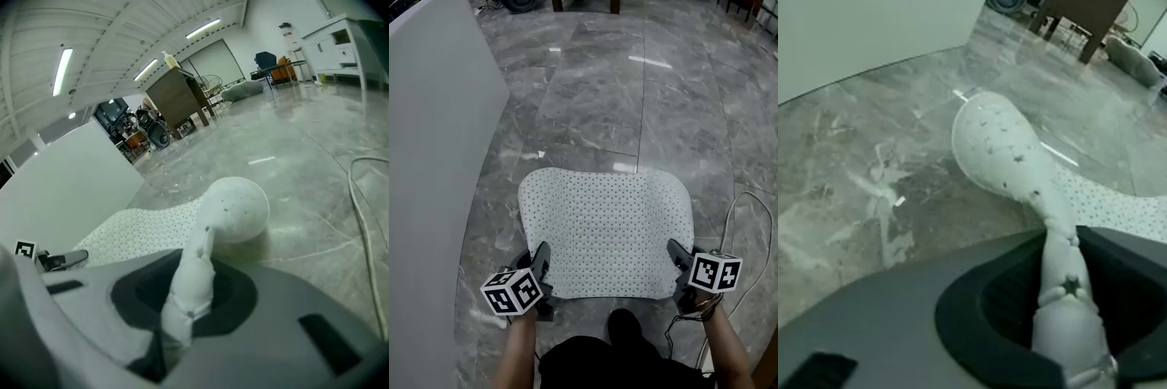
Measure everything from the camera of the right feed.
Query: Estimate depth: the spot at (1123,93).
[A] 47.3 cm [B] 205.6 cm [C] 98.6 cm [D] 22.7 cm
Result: C
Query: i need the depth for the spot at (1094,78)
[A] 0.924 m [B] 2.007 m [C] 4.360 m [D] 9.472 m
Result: A
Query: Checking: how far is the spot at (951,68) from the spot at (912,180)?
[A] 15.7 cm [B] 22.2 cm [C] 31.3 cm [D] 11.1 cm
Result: C
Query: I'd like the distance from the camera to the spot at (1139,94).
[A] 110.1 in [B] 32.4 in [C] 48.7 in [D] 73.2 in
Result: C
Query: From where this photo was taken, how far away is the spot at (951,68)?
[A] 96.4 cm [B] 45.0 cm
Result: B
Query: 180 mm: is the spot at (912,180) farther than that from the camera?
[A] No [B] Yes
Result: B
